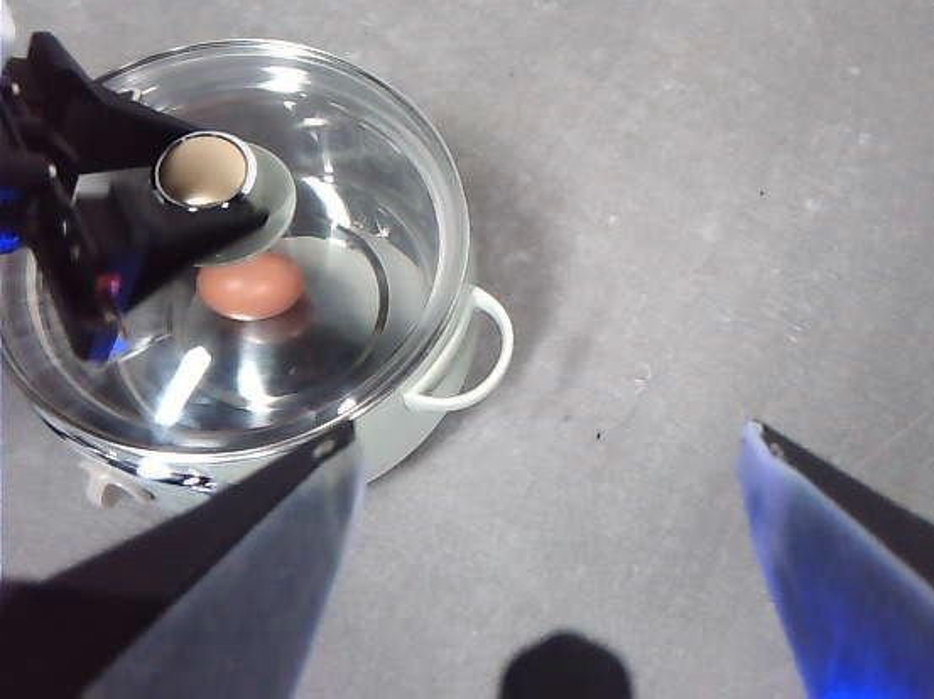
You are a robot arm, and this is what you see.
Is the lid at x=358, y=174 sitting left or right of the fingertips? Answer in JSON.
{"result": "left"}
